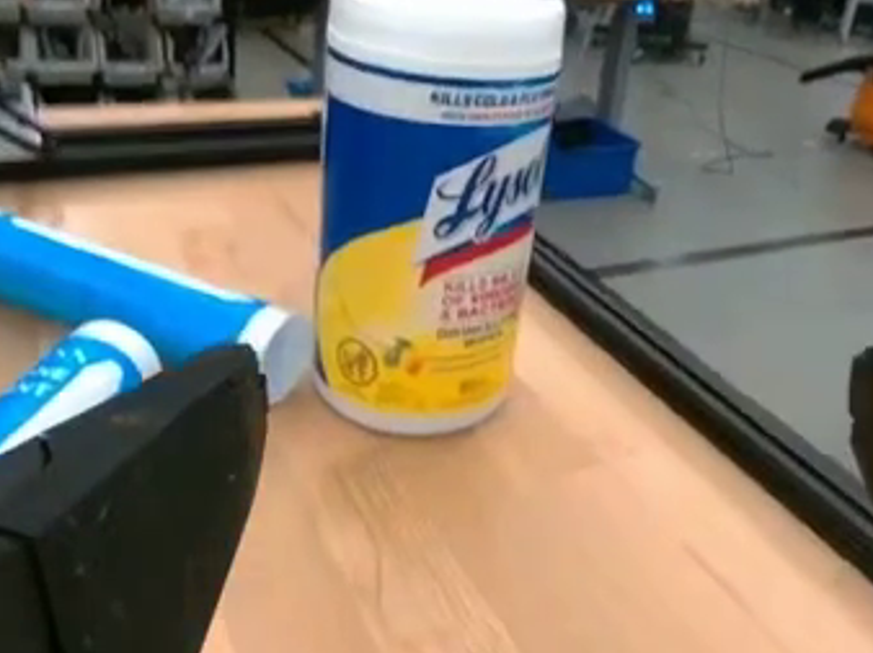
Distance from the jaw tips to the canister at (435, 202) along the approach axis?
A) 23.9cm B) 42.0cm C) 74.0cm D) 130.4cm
A)
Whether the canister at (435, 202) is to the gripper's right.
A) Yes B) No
B)
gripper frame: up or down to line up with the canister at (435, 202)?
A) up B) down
B)
